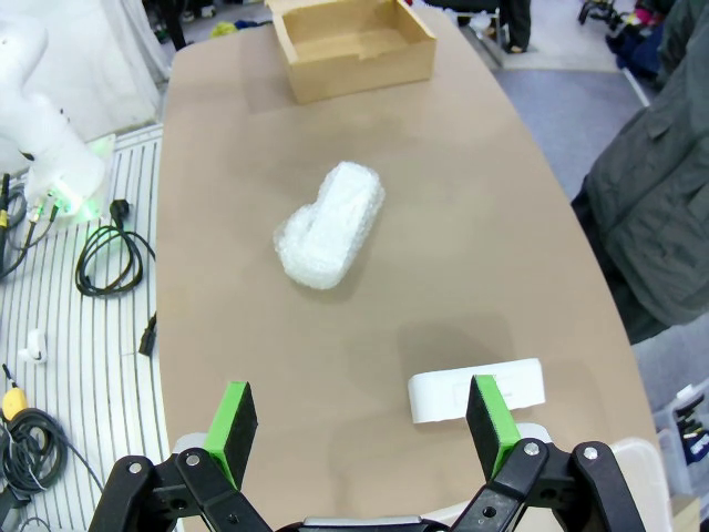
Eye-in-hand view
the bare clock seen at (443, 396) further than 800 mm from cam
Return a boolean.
False
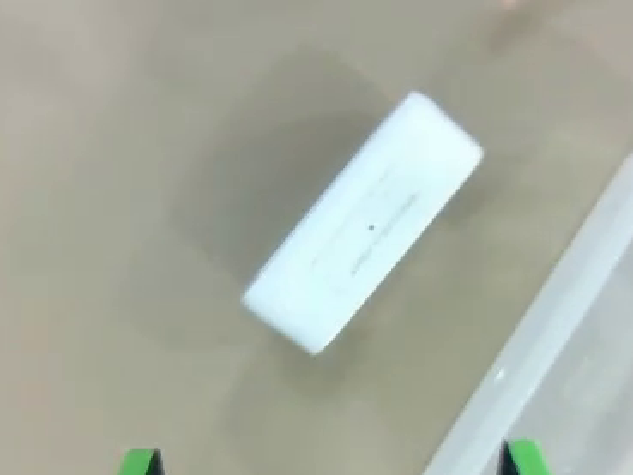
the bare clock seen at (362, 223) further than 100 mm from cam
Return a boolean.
True
